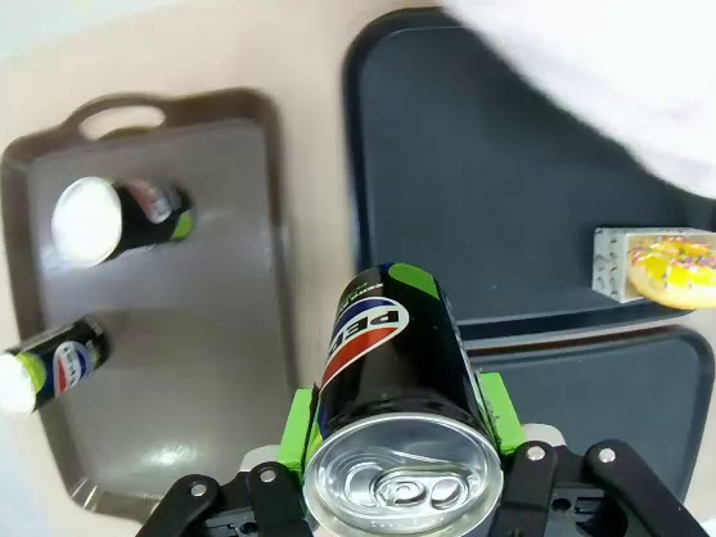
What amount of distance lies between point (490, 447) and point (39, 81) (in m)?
0.478

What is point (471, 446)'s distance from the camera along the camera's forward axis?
10.4 cm

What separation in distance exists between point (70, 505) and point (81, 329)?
0.266 m

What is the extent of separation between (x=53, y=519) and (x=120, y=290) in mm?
351

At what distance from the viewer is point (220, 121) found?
13.77 inches

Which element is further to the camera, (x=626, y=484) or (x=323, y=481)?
(x=323, y=481)

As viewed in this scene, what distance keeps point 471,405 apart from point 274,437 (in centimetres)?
32.1

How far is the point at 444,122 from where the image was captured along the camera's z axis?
0.343m

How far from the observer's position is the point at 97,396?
396 mm

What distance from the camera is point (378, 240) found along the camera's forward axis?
36.1cm

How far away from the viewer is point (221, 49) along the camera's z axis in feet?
1.123

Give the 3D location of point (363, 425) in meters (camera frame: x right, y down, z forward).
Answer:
(0.001, 0.037, 0.104)

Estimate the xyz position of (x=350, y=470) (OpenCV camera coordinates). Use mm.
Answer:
(-2, 50, 107)

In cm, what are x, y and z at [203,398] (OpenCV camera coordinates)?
(-13.9, 11.6, 38.9)

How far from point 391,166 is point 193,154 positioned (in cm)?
16.0

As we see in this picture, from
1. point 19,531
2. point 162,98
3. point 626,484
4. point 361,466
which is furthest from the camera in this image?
point 19,531

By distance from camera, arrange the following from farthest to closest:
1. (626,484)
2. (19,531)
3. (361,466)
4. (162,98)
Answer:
(19,531) → (162,98) → (361,466) → (626,484)

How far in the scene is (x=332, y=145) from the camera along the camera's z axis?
1.158 ft

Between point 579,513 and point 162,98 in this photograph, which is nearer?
point 579,513

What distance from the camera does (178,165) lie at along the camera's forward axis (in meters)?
0.356

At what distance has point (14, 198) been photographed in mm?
356

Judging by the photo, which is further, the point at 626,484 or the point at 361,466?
the point at 361,466

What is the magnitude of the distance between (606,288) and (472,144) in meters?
0.155
